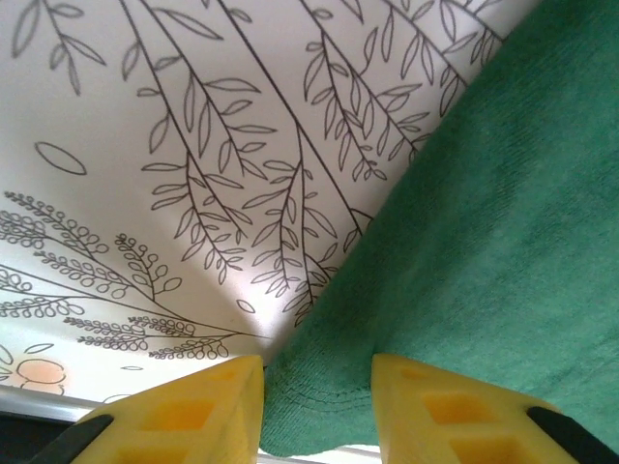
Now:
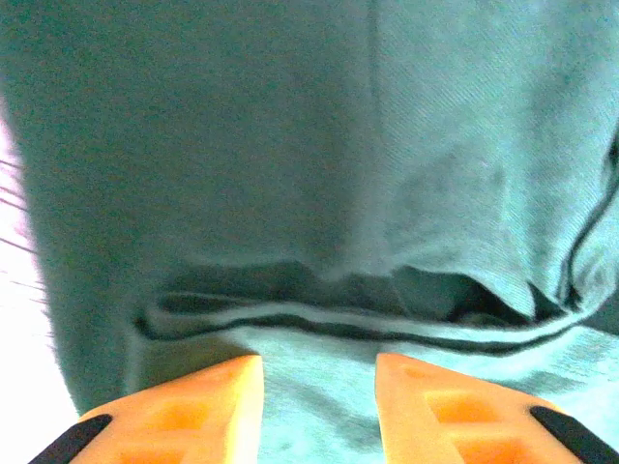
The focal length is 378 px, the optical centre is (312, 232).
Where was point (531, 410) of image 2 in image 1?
on the gripper
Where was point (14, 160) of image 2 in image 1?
out of view
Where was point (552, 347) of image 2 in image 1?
out of view
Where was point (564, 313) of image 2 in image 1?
out of view
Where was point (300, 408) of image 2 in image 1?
out of view
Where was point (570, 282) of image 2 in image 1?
out of view
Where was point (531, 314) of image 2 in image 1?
out of view
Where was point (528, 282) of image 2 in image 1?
out of view
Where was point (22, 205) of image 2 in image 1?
out of view
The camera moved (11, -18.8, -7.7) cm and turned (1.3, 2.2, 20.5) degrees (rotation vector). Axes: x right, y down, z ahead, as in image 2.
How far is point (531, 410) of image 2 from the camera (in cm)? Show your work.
In image 1: it moves with the camera, so can't triangulate
Estimated depth ≈ 6.3 cm
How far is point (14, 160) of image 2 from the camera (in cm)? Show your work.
In image 1: out of view, so can't triangulate
Estimated depth ≈ 6.2 cm
